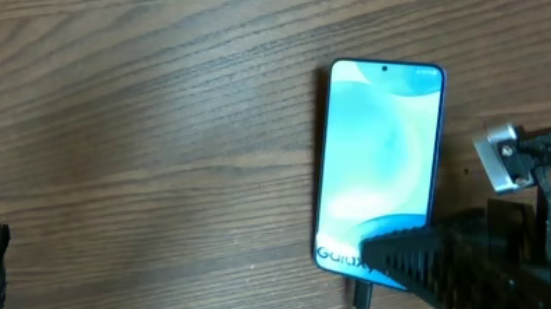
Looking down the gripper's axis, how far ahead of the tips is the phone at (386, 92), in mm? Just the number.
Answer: 219
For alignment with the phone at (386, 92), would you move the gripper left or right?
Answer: right
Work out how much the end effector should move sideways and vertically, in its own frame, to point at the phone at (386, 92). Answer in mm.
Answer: right by 112; down by 65
